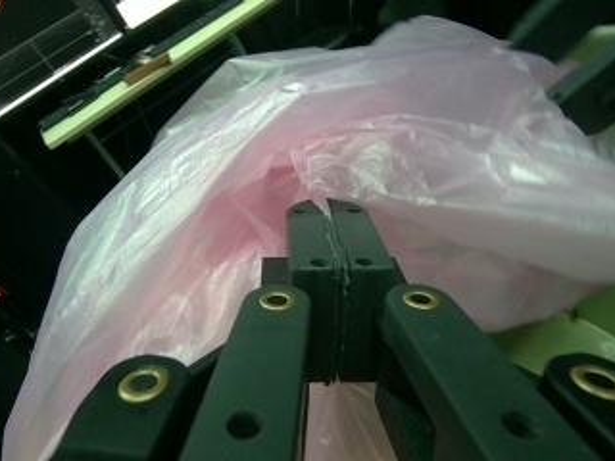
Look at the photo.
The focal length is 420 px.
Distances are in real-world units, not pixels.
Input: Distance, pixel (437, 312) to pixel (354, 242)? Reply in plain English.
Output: Around 27 millimetres, point to point.
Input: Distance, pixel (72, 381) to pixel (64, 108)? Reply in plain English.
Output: Around 1570 millimetres, point to point.
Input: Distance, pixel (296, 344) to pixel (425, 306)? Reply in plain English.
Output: Around 24 millimetres, point to point.
